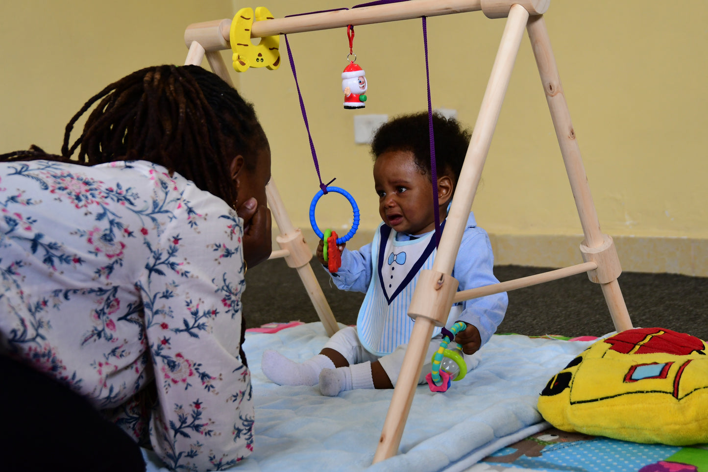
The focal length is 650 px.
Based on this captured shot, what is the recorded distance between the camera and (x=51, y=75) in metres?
1.82

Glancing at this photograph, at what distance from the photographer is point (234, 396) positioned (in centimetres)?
63

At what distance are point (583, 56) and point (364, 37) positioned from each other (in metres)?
0.72

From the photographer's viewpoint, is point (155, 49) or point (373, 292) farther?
point (155, 49)

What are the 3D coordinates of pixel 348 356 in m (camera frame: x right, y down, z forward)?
(-0.01, 0.21, 1.14)

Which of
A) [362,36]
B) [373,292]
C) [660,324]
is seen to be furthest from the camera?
[362,36]

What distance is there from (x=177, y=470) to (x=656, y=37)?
1714 mm

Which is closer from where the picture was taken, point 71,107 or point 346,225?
point 71,107

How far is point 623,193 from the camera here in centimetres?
190

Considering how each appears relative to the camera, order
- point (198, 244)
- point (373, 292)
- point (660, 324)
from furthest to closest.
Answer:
point (660, 324)
point (373, 292)
point (198, 244)

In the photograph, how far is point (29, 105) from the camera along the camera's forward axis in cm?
178

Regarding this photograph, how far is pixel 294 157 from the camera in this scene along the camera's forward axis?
7.95 feet

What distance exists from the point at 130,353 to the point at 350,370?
0.48 metres

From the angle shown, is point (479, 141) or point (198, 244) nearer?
point (198, 244)

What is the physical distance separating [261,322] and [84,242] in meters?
1.14

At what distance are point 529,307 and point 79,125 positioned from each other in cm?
138

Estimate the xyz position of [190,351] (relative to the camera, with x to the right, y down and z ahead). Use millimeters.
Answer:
(-149, 106, 594)

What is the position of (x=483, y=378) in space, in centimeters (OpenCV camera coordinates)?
(21, 23, 105)

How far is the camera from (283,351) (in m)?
1.28

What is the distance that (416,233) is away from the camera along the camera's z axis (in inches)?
44.8

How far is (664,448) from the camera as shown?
0.75 metres

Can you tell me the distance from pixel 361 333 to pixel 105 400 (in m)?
0.60

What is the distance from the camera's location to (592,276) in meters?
1.06
